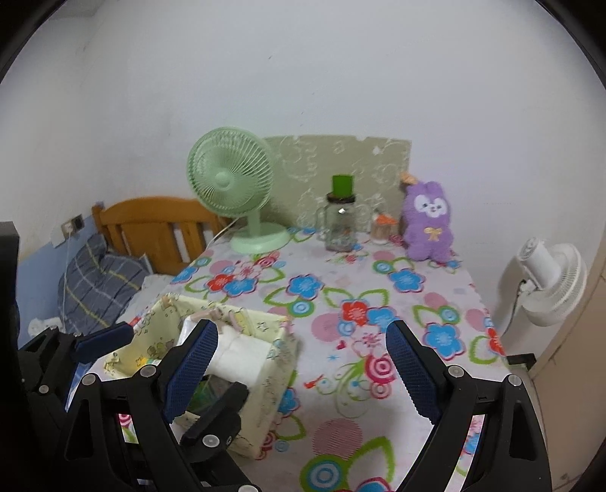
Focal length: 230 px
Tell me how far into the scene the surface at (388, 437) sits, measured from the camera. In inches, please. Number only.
8.0
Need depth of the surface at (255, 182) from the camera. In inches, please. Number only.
18.8
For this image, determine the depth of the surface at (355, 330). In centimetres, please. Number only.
36.2
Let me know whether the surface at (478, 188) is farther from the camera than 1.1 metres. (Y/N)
N.
